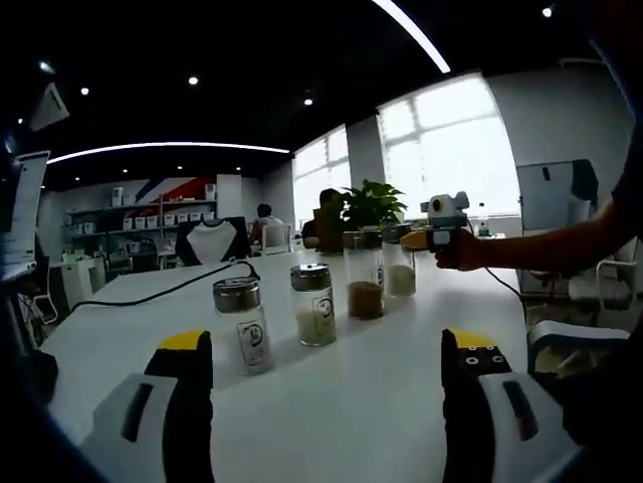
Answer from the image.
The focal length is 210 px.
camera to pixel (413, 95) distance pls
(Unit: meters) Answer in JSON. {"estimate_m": 2.190}
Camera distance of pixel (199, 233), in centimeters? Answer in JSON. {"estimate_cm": 107.2}
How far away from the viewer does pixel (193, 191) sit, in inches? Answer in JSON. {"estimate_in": 165.1}
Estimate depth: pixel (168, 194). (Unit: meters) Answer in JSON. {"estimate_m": 3.793}
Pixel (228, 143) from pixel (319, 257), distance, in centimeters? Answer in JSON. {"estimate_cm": 333.2}
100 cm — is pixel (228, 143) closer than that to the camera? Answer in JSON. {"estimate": false}
